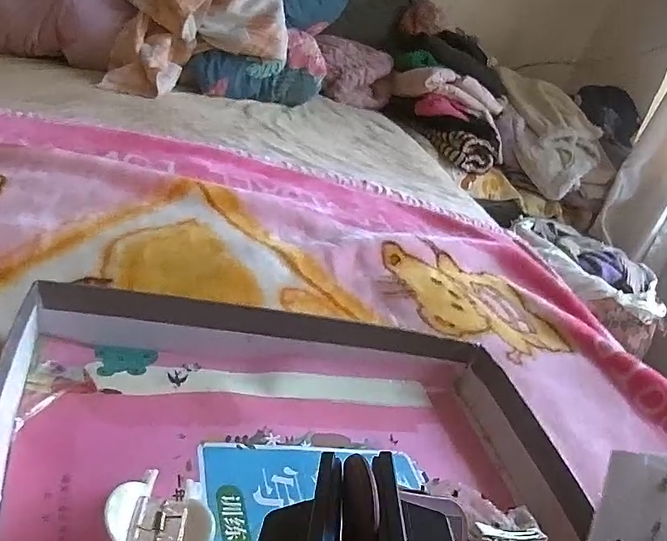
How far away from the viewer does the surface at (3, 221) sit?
Depth: 13.1 in.
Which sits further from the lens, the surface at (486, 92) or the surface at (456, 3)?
Probably the surface at (456, 3).
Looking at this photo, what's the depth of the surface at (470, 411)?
13.1 in, roughly.
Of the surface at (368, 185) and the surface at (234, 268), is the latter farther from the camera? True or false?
False.
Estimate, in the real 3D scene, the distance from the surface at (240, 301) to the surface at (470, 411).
About 7.2 in.
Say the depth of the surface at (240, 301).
Depth: 14.2 in.
